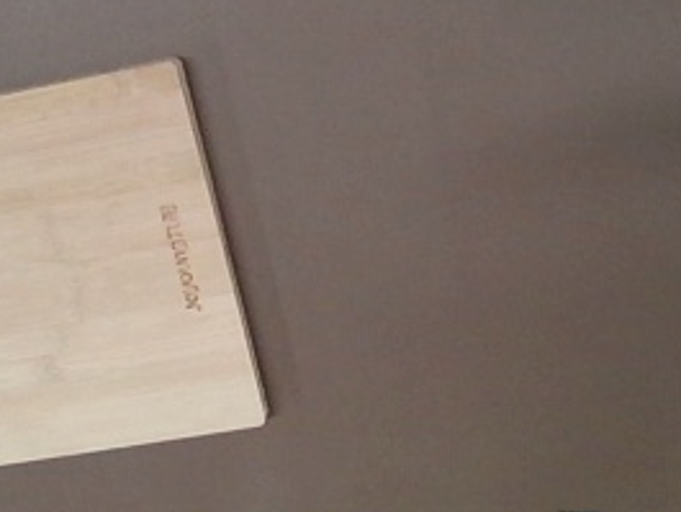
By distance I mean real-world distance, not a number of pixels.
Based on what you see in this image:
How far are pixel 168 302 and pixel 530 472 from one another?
26.1 centimetres

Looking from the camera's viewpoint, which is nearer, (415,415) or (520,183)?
(520,183)

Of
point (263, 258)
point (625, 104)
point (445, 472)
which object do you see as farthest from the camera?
point (445, 472)

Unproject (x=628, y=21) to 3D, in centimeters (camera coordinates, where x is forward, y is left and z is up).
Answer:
(56.1, -16.4, 13.3)

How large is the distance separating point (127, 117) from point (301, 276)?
14.5cm

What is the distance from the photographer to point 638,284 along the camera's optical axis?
2.019 feet

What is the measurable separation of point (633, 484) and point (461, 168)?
244mm

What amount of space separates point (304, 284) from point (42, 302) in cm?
16.4

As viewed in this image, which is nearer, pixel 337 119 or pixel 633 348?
pixel 337 119

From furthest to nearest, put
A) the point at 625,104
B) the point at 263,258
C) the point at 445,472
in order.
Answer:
the point at 445,472 > the point at 263,258 > the point at 625,104

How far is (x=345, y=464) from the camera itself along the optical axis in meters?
0.667

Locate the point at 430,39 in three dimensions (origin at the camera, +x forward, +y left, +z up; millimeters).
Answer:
(568, -52, 125)

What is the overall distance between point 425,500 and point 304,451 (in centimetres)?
8.7

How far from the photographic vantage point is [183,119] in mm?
576

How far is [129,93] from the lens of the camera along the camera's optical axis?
572 mm

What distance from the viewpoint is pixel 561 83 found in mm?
574

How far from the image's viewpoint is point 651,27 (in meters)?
0.561

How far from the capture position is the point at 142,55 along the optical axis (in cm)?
57.7

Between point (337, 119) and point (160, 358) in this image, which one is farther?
point (160, 358)

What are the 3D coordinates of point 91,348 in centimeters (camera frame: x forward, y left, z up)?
(63.1, 15.7, -5.8)

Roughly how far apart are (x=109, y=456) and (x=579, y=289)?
32.6 cm

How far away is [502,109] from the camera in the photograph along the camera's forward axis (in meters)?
0.581

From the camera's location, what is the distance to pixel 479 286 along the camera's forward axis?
2.033 feet
